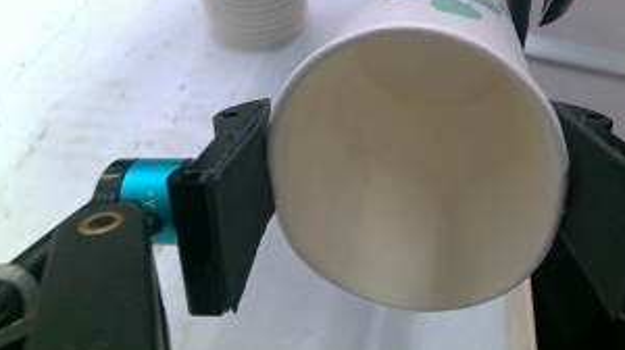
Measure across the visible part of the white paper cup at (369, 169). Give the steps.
True size ≈ 5.8 cm
Edges: (277, 212), (540, 92)
Size in pixels = √((540 − 277)² + (212 − 92)²) = 289 px
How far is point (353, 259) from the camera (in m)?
0.104
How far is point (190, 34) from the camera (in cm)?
31.8
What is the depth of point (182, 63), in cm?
29.9
